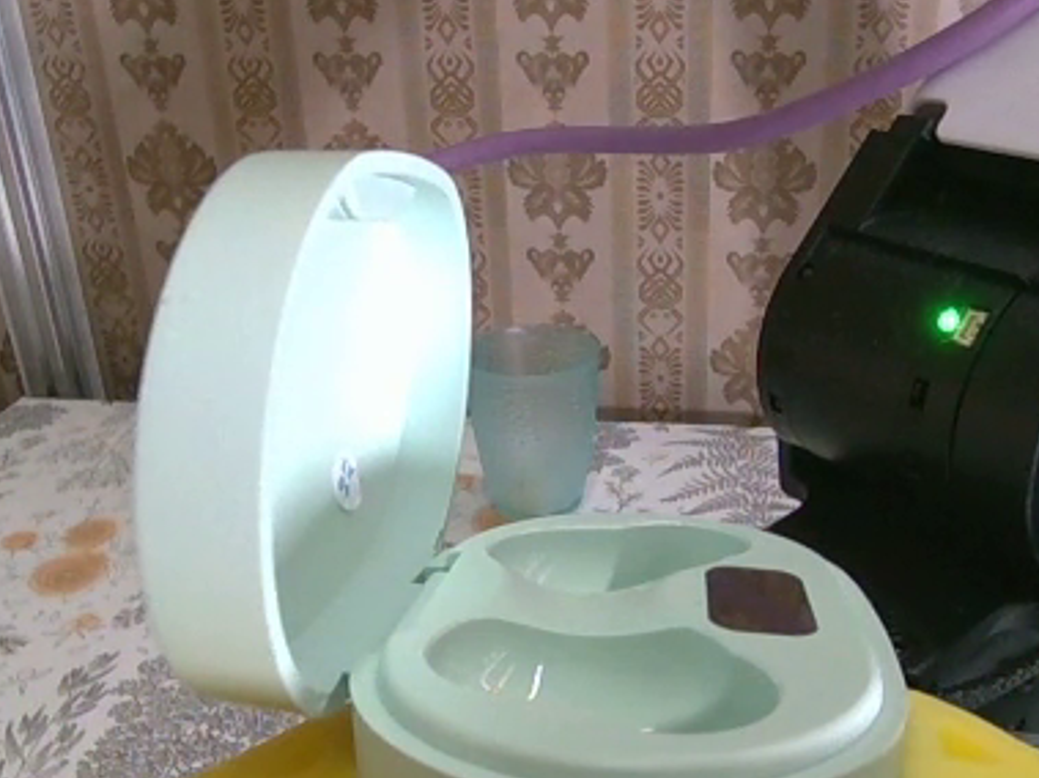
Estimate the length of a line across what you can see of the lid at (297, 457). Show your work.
True size ≈ 4.3 cm
Opposite edges: (275, 704), (325, 153)
Size in pixels = √((325 − 275)² + (704 − 153)²) = 553 px
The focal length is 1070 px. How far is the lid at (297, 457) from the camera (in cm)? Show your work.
Depth = focal length × true size / size in pixels = 1070 × 4.3 / 553 = 8.3 cm
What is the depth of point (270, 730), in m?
0.46
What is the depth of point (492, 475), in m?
0.62
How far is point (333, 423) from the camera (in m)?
0.10
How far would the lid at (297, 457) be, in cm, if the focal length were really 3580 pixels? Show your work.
Depth = focal length × true size / size in pixels = 3580 × 4.3 / 553 = 27.8 cm
